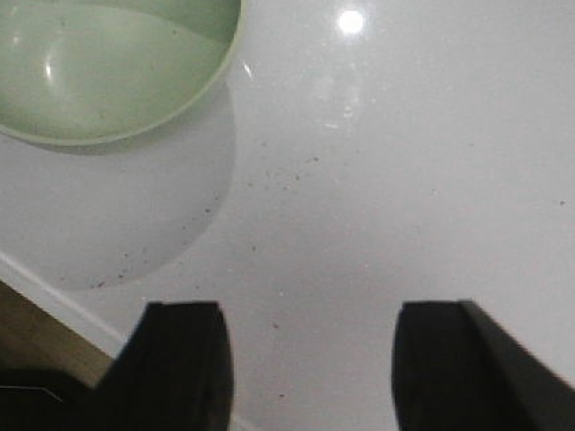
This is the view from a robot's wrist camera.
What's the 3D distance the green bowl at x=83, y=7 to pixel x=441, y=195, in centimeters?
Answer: 20.0
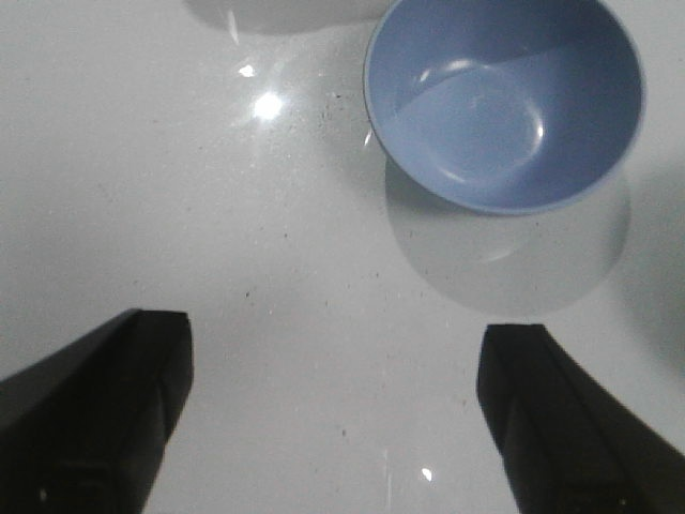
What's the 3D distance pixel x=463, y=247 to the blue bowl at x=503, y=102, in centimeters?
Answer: 9.2
